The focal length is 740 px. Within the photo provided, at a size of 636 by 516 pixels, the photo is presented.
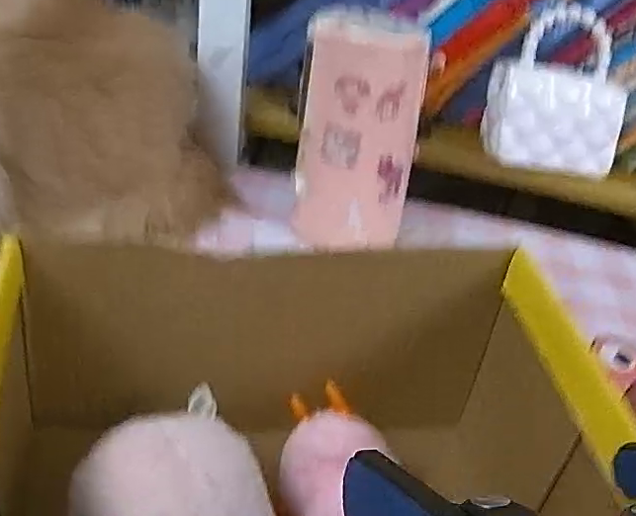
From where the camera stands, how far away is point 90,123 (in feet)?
1.593

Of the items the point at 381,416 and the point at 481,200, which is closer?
the point at 381,416

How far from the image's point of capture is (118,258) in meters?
0.308

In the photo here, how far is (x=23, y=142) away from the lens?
439 mm

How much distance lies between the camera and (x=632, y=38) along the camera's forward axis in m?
0.624

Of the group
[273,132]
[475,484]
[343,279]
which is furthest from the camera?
[273,132]

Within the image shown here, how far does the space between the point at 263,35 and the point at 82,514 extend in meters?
0.482

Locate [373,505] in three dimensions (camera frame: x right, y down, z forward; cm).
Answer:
(1.1, 4.4, 12.8)

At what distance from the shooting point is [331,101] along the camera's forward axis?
492 millimetres

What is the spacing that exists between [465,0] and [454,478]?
1.420ft

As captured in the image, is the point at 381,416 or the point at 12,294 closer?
the point at 12,294

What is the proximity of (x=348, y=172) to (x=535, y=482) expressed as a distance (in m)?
0.267

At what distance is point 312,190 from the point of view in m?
0.531

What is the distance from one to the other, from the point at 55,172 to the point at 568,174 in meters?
0.434

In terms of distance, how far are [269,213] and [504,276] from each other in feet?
0.867

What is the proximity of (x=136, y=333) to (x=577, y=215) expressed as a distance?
0.478 meters

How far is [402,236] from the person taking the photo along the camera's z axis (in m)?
0.581

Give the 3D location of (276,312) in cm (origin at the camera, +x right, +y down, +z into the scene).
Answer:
(-1.9, 2.5, 33.6)

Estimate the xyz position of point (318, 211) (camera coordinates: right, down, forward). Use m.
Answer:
(0.000, -0.034, 0.537)

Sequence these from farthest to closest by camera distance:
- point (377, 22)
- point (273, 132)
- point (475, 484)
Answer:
1. point (273, 132)
2. point (377, 22)
3. point (475, 484)

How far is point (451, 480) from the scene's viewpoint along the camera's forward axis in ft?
1.220

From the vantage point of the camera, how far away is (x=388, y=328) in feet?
1.154
